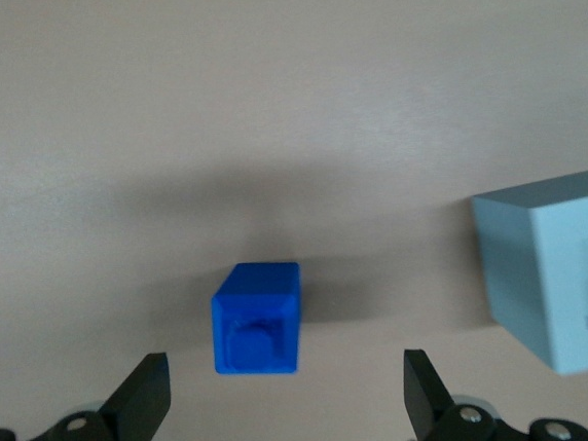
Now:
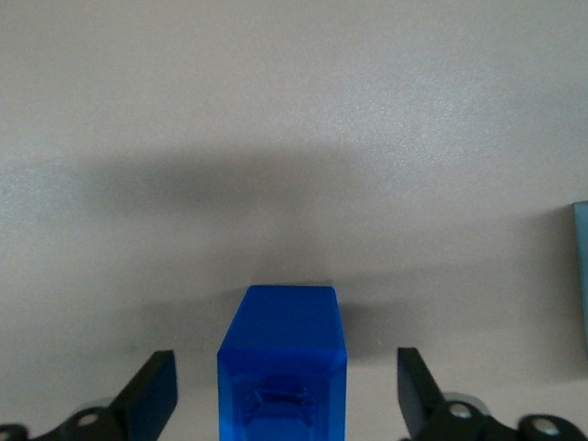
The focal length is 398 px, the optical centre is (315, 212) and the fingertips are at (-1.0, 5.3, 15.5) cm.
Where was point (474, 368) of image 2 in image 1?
[406, 322]
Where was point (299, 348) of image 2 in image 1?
[264, 293]
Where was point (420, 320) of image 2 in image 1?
[364, 286]
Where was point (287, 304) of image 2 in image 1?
[261, 273]
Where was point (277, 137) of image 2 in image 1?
[251, 155]
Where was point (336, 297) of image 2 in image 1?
[299, 269]
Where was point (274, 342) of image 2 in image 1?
[249, 291]
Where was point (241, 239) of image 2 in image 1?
[229, 229]
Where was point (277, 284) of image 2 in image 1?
[257, 261]
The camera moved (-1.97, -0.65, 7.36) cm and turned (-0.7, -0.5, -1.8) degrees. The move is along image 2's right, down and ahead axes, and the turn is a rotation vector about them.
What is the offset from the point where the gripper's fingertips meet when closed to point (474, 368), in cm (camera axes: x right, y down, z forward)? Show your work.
In image 1: (406, 322)
Lens distortion: small
Without the rotation = (406, 322) rotated by (0.7, 0.5, 1.8) degrees = (406, 320)
Shift in x = 406 − 474 = -68 px
Pixels from centre = 406 − 315 = 91 px
Depth = (focal length × move right − pixels from centre × move ahead) / shift = (398 × (-1.97) − 91 × 7.36) / (-68) = (-784.06 − 669.76) / (-68) = -1453.82 / (-68) = 21.4 cm
Right of the camera ≈ 8.6 cm
Down from the camera ≈ 8.5 cm
Offset = (right, down, depth) − fingertips = (8.6, 8.5, 21.4) − (-1.0, 5.3, 15.5) = (9.6, 3.2, 5.9) cm
Would the fingertips close on that exact spot? no
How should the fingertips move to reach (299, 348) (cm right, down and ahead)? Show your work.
In image 1: (264, 293)
Lens distortion: small
Without the rotation = (264, 293) rotated by (0.7, 0.5, 1.8) degrees = (265, 286)
Shift in y = 286 − 348 = -62 px
Pixels from centre = 286 − 212 = 74 px
Depth = (focal length × move down − pixels from centre × move ahead) / shift = (398 × (-0.65) − 74 × 7.36) / (-62) = (-258.7 − 544.64) / (-62) = -803.34 / (-62) = 13.0 cm
Right of the camera = (x − centre x) × depth / focal length = (299 − 315) × 13.0 / 398 = -0.5 cm
Down from the camera = (y − centre y) × depth / focal length = (348 − 212) × 13.0 / 398 = 4.4 cm
Offset = (right, down, depth) − fingertips = (-0.5, 4.4, 13.0) − (-1.0, 5.3, 15.5) = (0.5, -0.9, -2.5) cm
Would the fingertips close on that exact spot? maybe
